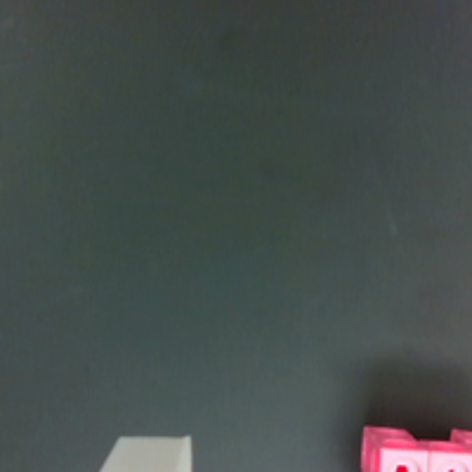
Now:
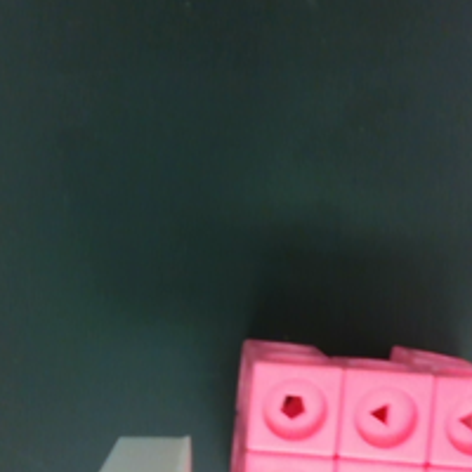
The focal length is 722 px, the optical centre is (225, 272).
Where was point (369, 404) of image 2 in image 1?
[443, 469]
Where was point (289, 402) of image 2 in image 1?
[399, 468]
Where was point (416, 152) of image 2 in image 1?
[461, 315]
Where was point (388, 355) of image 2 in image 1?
[449, 436]
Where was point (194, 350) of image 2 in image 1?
[334, 433]
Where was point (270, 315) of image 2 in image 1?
[378, 411]
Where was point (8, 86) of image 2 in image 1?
[225, 285]
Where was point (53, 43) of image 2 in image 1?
[249, 260]
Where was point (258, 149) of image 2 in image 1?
[368, 316]
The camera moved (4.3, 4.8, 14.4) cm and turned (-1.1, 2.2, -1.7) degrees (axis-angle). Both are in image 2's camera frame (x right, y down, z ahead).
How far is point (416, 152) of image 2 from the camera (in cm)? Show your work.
Match in image 1: (461, 315)
Lens distortion: small
Corrected for the turn = (461, 315) rotated by (1.1, -2.2, 1.7) degrees = (429, 307)
Shift in y = 307 - 152 = 155 px
Pixels from centre = 307 - 272 = 35 px
Depth = (focal length × move down - pixels from centre × move ahead) / shift = (722 × 4.8 - 35 × 14.4) / 155 = (3465.6 - 504) / 155 = 2961.6 / 155 = 19.1 cm
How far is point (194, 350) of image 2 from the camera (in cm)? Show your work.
Match in image 1: (334, 433)
Lens distortion: small
Corrected for the turn = (334, 433) rotated by (1.1, -2.2, 1.7) degrees = (301, 420)
Shift in x = 301 - 194 = 107 px
Pixels from centre = 301 - 225 = 76 px
Depth = (focal length × move right - pixels from centre × move ahead) / shift = (722 × 4.3 - 76 × 14.4) / 107 = (3104.6 - 1094.4) / 107 = 2010.2 / 107 = 18.8 cm
